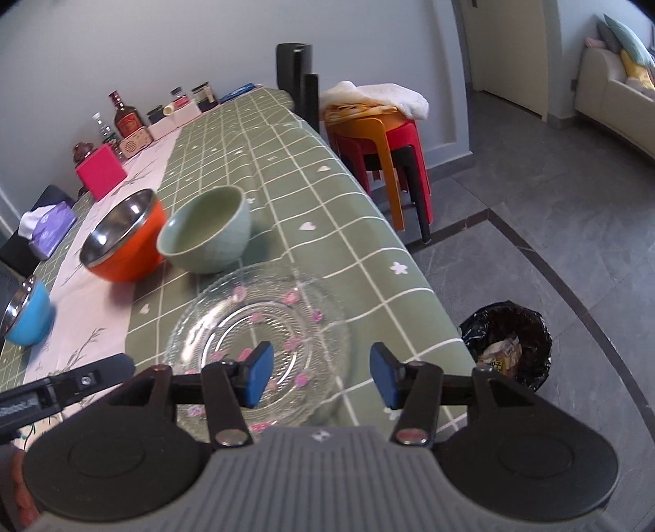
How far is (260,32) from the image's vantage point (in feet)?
2.701

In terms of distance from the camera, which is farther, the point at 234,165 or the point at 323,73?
the point at 323,73

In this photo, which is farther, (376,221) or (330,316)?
(376,221)

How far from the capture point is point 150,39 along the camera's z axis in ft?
2.299

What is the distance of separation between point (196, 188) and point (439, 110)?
1259mm

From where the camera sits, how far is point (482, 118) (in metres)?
1.794

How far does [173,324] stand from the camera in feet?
0.871

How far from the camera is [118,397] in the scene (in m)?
0.066

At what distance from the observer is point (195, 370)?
0.224 metres

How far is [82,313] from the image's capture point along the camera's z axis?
0.339 m

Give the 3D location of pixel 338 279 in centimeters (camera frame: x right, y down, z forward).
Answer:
(1.3, 0.4, 24.1)

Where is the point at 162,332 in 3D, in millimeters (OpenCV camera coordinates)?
(-154, 56, 264)

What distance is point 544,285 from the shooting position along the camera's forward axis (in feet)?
3.014

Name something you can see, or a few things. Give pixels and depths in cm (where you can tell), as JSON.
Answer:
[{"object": "bin", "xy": [510, 343], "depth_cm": 69.5}, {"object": "blue bowl", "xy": [27, 315]}, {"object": "table", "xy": [327, 196], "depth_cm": 32.1}]

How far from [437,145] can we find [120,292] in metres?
1.472

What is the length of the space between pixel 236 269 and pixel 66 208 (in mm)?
746

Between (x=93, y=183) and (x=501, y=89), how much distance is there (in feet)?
9.104

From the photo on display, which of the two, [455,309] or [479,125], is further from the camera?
[479,125]
